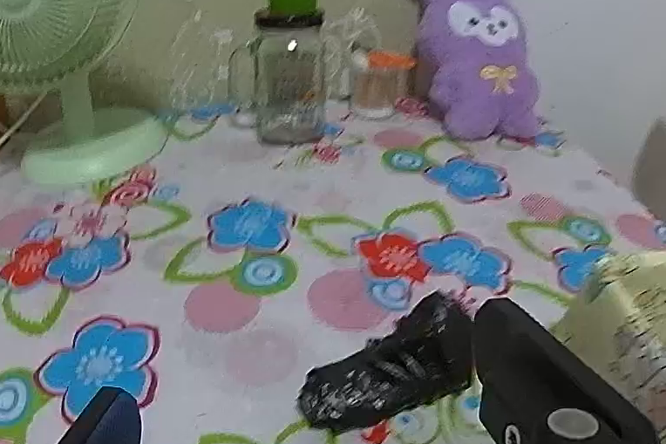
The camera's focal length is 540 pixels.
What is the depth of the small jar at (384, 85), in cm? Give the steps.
Physical size ≈ 6.6 cm
Edge pixels: (351, 83), (406, 87)
Size in pixels = sqrt((406 - 351)^2 + (87 - 83)^2) = 55 px
Distance from the camera = focal length * physical size / size in pixels = 540 * 6.6 / 55 = 64.8 cm
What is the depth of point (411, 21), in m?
0.657
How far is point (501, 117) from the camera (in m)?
0.587
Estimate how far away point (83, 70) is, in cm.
42.9
